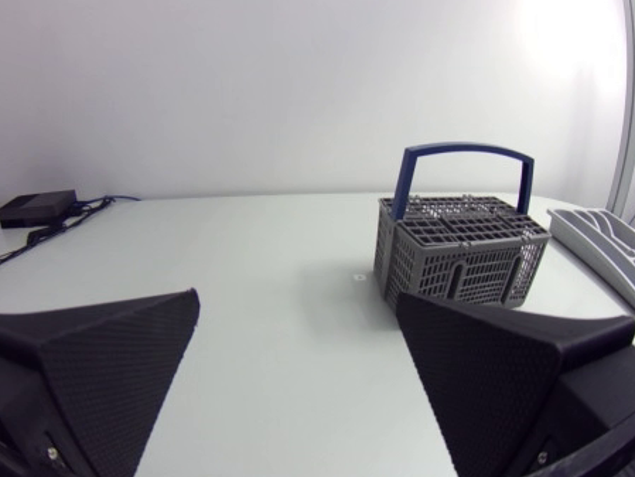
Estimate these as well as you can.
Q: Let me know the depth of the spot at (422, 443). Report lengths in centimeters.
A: 23.9
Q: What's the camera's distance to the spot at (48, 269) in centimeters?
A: 43.8
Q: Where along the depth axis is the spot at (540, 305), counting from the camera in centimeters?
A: 40.5
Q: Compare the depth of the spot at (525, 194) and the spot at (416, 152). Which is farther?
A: spot at (525, 194)
